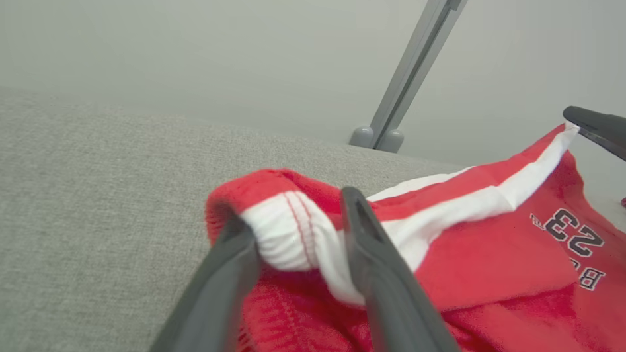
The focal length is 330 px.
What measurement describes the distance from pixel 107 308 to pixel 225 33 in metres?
0.450

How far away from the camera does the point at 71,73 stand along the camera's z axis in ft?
1.699

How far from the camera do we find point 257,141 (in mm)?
285

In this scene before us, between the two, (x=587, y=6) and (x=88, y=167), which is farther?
(x=587, y=6)

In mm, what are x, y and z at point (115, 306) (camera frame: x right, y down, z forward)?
(-87, 57, 141)

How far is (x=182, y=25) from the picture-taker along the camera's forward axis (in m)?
0.481

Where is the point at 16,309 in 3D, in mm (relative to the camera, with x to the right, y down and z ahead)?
(-121, 55, 128)

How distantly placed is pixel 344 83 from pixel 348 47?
2.33 inches

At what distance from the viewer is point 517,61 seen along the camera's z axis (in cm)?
55.5

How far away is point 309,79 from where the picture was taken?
0.544 meters

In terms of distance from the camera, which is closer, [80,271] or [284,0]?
[80,271]

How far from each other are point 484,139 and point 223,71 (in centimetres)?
52.7

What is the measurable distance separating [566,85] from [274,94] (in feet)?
1.788

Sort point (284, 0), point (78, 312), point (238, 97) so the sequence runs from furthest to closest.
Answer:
point (238, 97), point (284, 0), point (78, 312)

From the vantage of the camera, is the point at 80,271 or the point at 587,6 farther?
the point at 587,6

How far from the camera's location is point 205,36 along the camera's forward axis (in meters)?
0.492

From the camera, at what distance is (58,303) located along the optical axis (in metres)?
0.135

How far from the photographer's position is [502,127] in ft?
2.110

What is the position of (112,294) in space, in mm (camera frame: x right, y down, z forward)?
(-90, 53, 144)

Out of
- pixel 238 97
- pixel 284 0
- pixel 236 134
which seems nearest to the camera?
pixel 236 134

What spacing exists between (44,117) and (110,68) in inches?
13.44

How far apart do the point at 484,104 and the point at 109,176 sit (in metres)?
0.625

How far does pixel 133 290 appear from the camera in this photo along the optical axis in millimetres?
148
